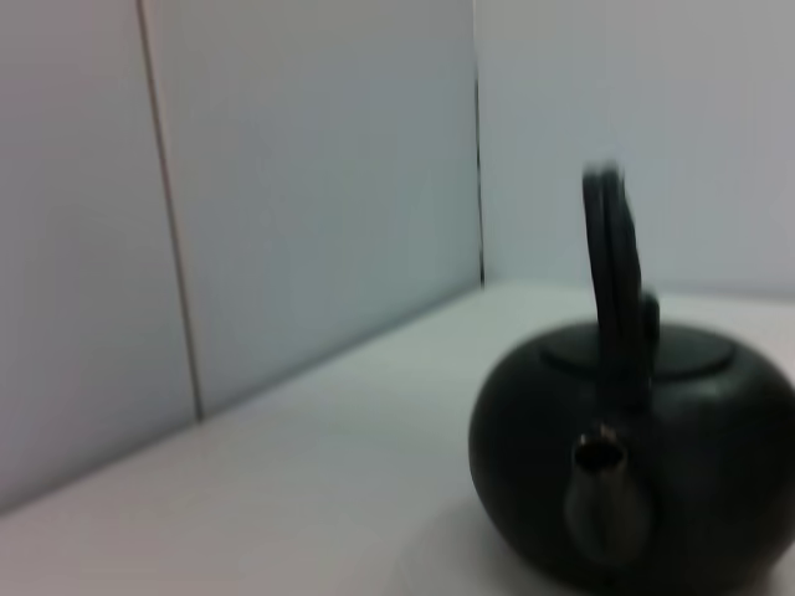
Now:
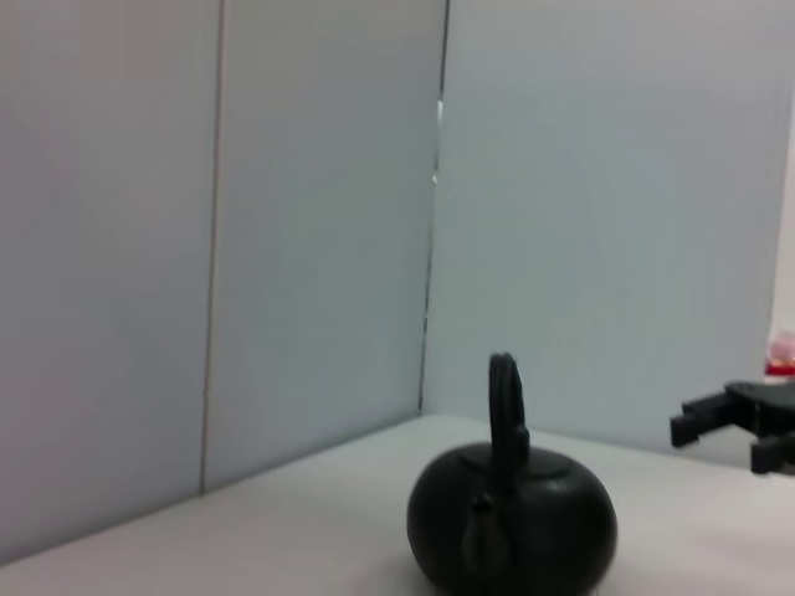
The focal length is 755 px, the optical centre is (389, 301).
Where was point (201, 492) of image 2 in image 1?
[199, 417]
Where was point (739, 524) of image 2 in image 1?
out of view
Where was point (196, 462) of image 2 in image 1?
[183, 383]
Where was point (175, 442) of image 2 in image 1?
[145, 361]
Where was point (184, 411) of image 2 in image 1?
[150, 318]
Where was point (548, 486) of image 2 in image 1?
[701, 390]
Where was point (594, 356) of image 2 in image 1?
[706, 185]
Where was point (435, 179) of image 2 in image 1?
out of view
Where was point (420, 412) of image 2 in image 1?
[482, 282]
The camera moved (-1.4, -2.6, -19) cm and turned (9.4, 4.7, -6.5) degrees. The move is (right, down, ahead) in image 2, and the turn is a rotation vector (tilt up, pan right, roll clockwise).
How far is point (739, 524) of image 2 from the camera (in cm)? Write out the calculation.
Match in image 1: out of view, so can't triangulate
Depth ≈ 63.6 cm
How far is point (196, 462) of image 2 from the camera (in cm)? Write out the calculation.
Match in image 1: (183, 383)
Lens distortion: small
With the camera's turn undone = (183, 383) rotated by (-9.4, -4.7, 6.5) degrees = (92, 486)
Parallax in x = 92 − 196 = -104 px
Pixels from centre = 92 − 389 = -297 px
Depth = (focal length × move right − pixels from centre × move ahead) / parallax = (755 × (-1.4) − (-297) × (-19)) / (-104) = (-1057 − 5643) / (-104) = -6700 / (-104) = 64.4 cm
